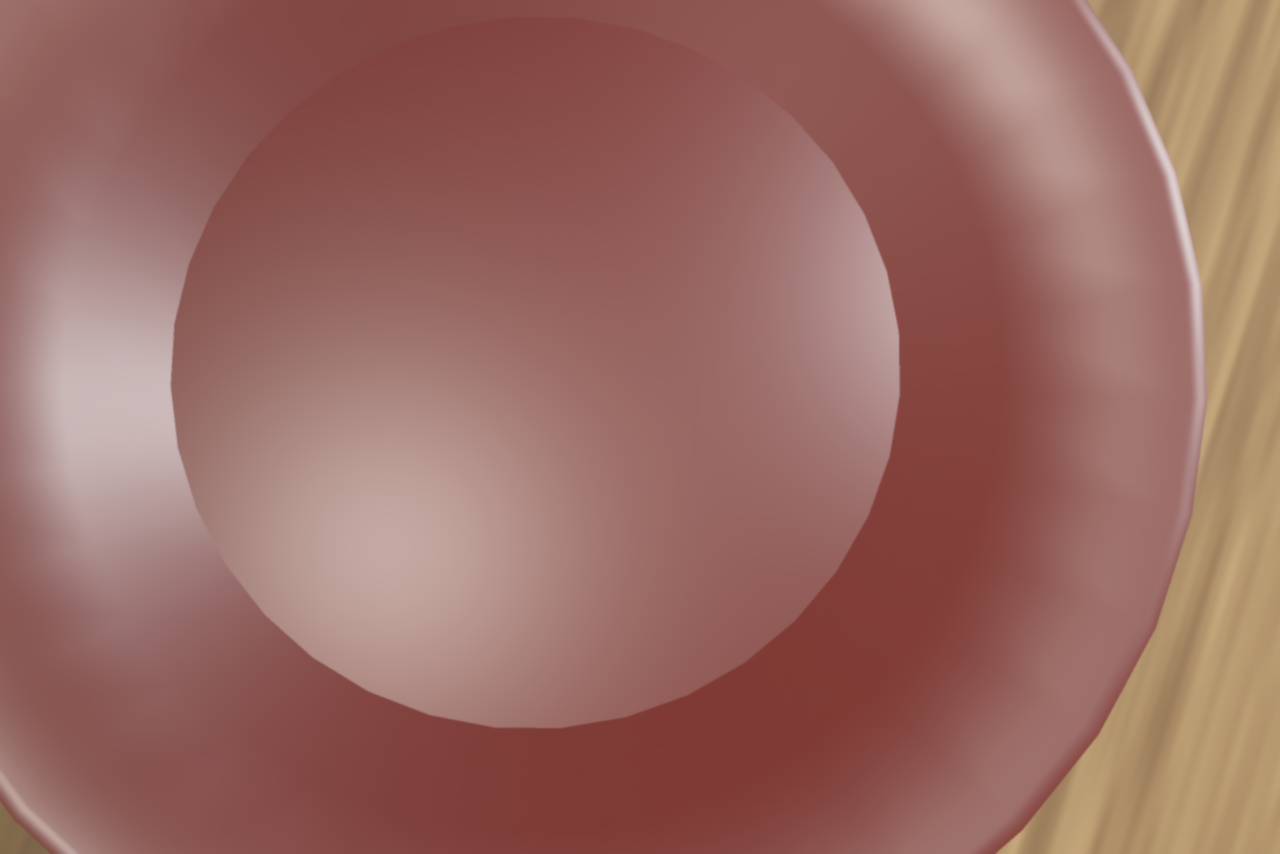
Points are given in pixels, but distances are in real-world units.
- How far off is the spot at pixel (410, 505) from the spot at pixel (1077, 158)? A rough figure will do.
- 13 cm
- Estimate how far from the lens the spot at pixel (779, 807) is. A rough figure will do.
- 28 cm
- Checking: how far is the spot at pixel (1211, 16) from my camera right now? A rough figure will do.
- 32 cm
